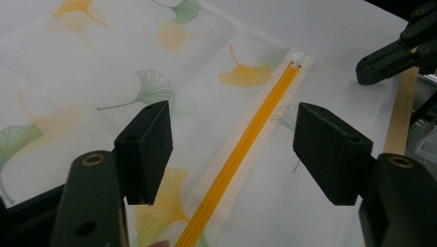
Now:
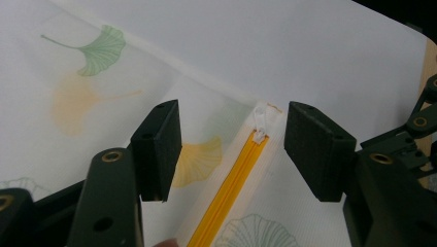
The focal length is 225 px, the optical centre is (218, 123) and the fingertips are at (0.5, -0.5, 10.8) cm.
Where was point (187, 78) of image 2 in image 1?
[242, 32]
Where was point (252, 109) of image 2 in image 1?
[289, 51]
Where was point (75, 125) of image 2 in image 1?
[175, 48]
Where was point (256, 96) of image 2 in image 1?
[290, 45]
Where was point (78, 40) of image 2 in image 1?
[170, 2]
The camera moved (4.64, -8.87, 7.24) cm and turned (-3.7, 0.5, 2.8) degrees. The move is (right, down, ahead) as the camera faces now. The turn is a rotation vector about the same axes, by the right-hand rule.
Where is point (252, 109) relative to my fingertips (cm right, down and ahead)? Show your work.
In image 1: (289, 51)
Lens distortion: small
With the camera's turn undone = (289, 51) rotated by (3.7, -0.5, -2.8) degrees = (284, 31)
Disparity in y = 31 − 109 = -78 px
Pixels from centre = 31 − 123 = -92 px
Depth = (focal length × move down − pixels from centre × move ahead) / disparity = (225 × (-8.87) − (-92) × 7.24) / (-78) = (-1995.75 − (-666.08)) / (-78) = -1329.67 / (-78) = 17.0 cm
Right of the camera = (x − centre x) × depth / focal length = (252 − 218) × 17.0 / 225 = 2.6 cm
Down from the camera = (y − centre y) × depth / focal length = (109 − 123) × 17.0 / 225 = -1.1 cm
Offset = (right, down, depth) − fingertips = (2.6, -1.1, 17.0) − (0.5, -0.5, 10.8) = (2.1, -0.6, 6.2) cm
Between the fingers? no
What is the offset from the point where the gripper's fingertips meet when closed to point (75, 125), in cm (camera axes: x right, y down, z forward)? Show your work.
In image 1: (175, 48)
Lens distortion: small
With the camera's turn undone = (175, 48) rotated by (3.7, -0.5, -2.8) degrees = (168, 34)
Disparity in x = 168 − 75 = 93 px
Pixels from centre = 168 − 218 = -50 px
Depth = (focal length × move right − pixels from centre × move ahead) / disparity = (225 × 4.64 − (-50) × 7.24) / 93 = (1044 − (-362)) / 93 = 1406 / 93 = 15.1 cm
Right of the camera = (x − centre x) × depth / focal length = (75 − 218) × 15.1 / 225 = -9.6 cm
Down from the camera = (y − centre y) × depth / focal length = (125 − 123) × 15.1 / 225 = 0.1 cm
Offset = (right, down, depth) − fingertips = (-9.6, 0.1, 15.1) − (0.5, -0.5, 10.8) = (-10.1, 0.6, 4.3) cm
Between the fingers? no
